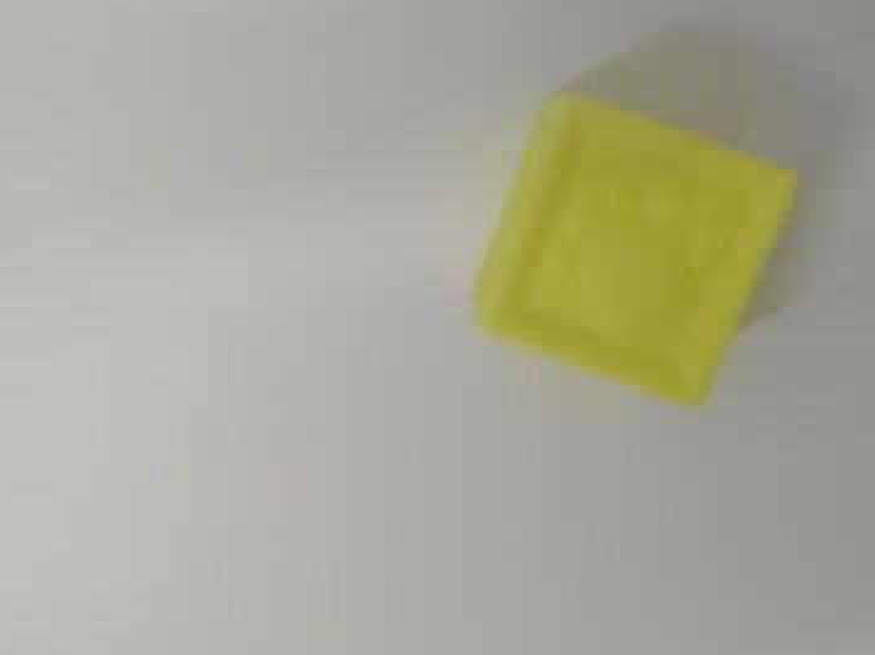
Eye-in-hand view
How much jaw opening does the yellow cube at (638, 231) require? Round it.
0.06 metres
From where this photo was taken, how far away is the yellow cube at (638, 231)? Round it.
0.27 metres
